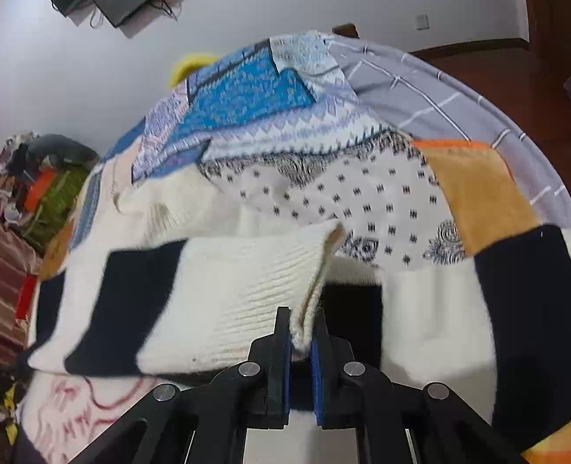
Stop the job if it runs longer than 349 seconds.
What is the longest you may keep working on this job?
349 seconds

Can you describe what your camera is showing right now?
A dark two-fingered gripper is pinching a cream and black piece of fabric above a spread of patterned and plain fabrics.

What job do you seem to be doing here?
Picking up or handling fabric

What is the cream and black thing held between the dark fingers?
A piece of fabric

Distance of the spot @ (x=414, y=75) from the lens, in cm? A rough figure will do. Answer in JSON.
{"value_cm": 31}

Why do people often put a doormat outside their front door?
So that people can wipe dirt off their shoes before coming in.

